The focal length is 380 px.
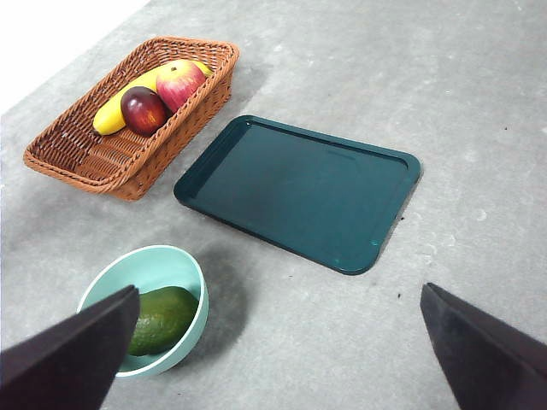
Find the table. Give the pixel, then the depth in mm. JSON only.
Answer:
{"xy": [479, 119], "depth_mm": 456}

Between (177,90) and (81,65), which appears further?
(81,65)

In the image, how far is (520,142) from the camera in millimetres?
422

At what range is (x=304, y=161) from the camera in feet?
1.550

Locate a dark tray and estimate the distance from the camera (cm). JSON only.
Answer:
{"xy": [299, 192], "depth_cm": 44.4}

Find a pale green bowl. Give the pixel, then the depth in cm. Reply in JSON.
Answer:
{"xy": [162, 268], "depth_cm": 38.8}

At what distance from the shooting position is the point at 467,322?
0.095 m

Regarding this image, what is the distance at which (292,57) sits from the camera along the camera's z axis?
0.625 meters

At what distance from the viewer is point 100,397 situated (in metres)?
0.102

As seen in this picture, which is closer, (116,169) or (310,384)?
(310,384)

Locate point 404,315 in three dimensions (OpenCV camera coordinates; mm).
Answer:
(108, 98, 337)

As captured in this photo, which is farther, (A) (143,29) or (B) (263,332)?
(A) (143,29)

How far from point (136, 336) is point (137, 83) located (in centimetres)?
39.2

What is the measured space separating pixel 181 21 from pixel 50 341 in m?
0.830

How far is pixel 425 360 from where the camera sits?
0.312 m

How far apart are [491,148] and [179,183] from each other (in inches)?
14.53

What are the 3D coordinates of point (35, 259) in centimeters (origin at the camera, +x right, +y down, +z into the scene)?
(-30.2, 6.8, 47.7)

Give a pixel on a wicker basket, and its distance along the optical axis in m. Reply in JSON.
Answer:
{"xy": [185, 119], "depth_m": 0.509}

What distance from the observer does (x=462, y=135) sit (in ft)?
1.466

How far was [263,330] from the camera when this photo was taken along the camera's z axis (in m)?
0.357

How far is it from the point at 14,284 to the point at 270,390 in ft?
1.121
